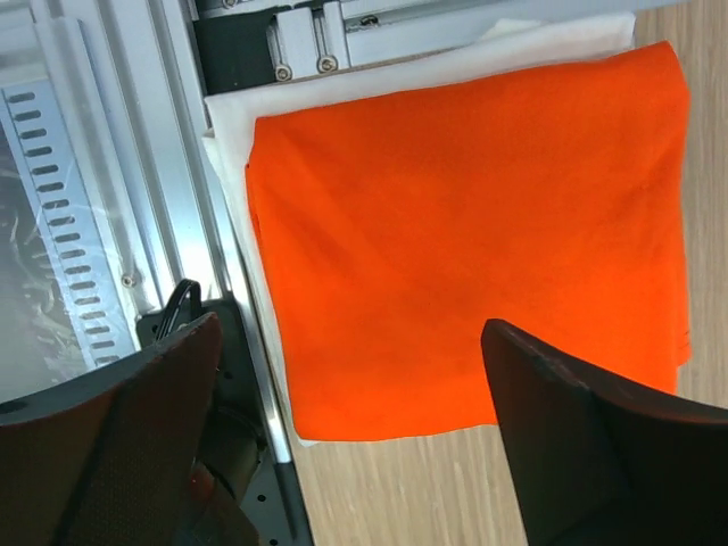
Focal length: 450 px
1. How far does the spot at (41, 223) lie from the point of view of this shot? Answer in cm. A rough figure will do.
around 29cm
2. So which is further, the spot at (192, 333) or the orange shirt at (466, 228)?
the orange shirt at (466, 228)
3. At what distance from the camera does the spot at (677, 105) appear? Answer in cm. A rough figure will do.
around 22cm
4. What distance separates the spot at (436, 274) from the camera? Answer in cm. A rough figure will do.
around 25cm
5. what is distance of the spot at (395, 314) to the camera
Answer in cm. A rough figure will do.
around 26cm
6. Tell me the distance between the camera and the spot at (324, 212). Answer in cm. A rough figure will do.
around 25cm
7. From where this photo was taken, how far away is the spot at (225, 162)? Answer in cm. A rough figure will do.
around 26cm
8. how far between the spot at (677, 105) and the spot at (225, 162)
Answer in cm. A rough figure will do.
around 24cm
